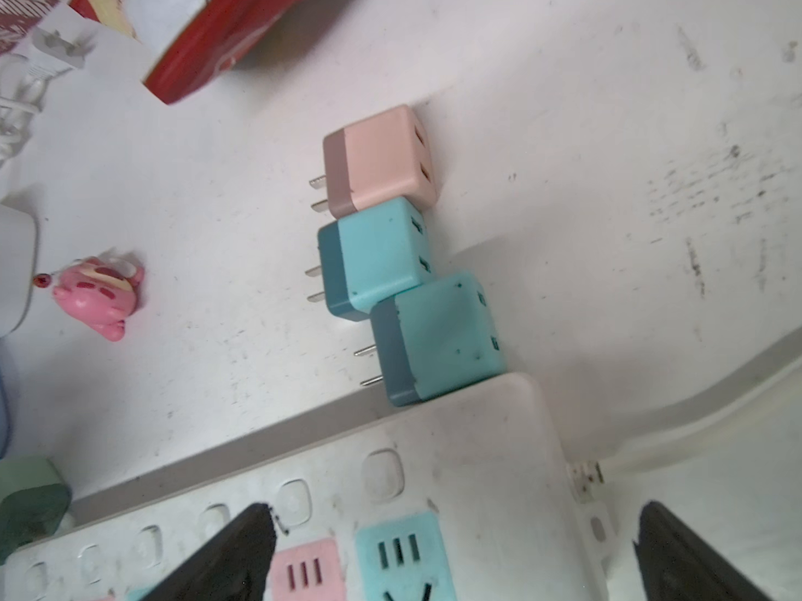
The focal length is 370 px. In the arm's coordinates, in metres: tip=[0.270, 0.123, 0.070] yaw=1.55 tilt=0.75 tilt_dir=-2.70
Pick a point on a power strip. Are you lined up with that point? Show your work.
Power strip: at (441, 537)
Spot straight below the gripper: (486, 489)
Offset right in the picture: about -0.017 m
Offset up in the picture: about -0.015 m
Picture right, in the arm's axes = (cos(yaw), sin(yaw)) = (cos(1.55), sin(1.55)) = (0.021, 1.000)
Picture up, in the arm's axes = (-sin(yaw), cos(yaw)) = (-1.000, 0.021)
Move = offset right * picture right + offset up * picture up = -0.017 * (0.021, 1.000) + (-0.015) * (-1.000, 0.021) = (0.015, -0.017) m
Target = tip + move = (0.270, 0.123) + (0.015, -0.017) = (0.285, 0.106) m
Distance to move = sqrt(0.015^2 + (-0.017)^2) = 0.023 m
Lined up (within 0.02 m)? 0.023 >= 0.02, so no
